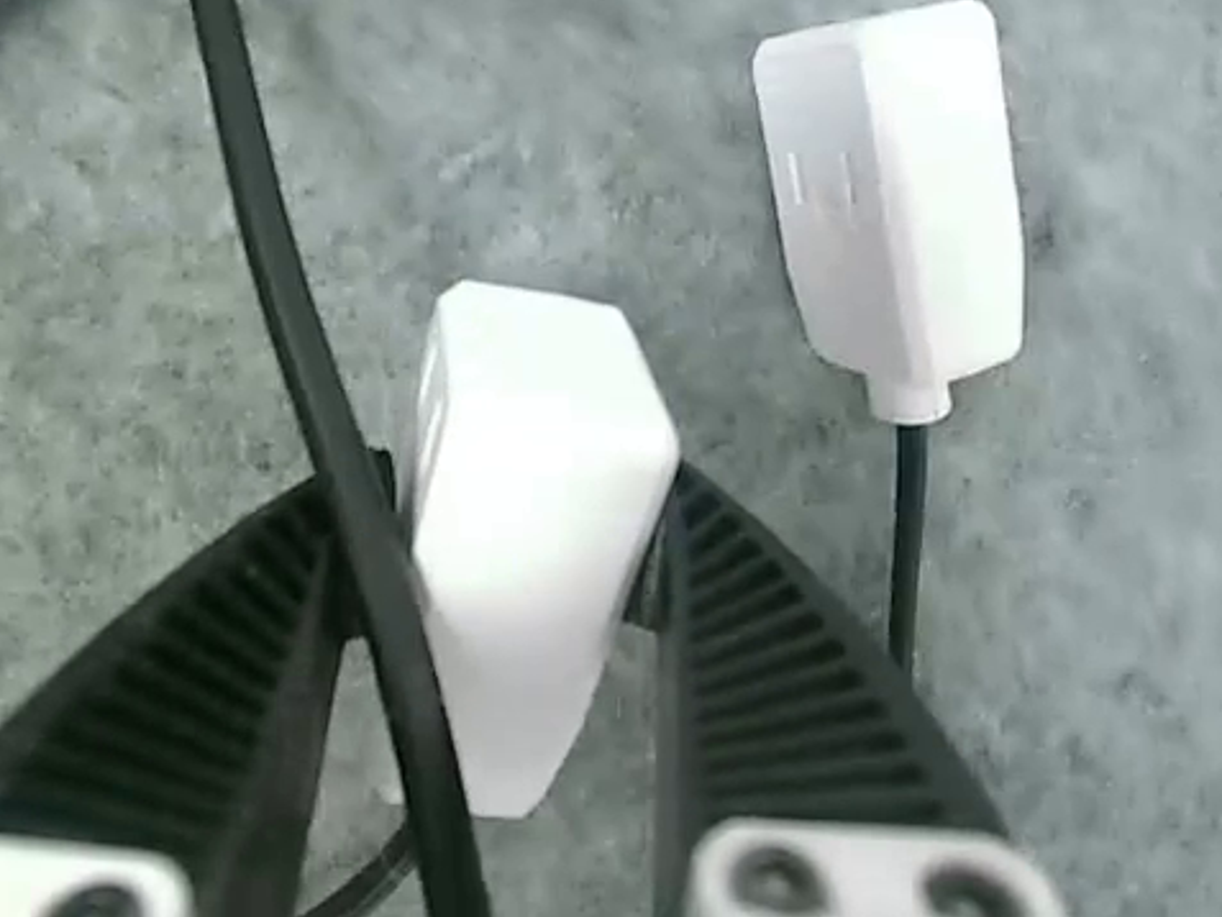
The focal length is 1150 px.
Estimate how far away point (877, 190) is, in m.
0.147
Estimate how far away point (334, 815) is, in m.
0.161
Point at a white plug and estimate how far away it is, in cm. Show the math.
Location: (882, 108)
Opposite edges: (869, 18), (937, 417)
Span in the image = √((937 - 869)² + (417 - 18)²) = 405 px
Physical span ≈ 5.6 cm
Depth = focal length · physical span / span in the image = 1150 · 5.6 / 405 = 15.9 cm
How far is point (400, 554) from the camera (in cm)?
11.3
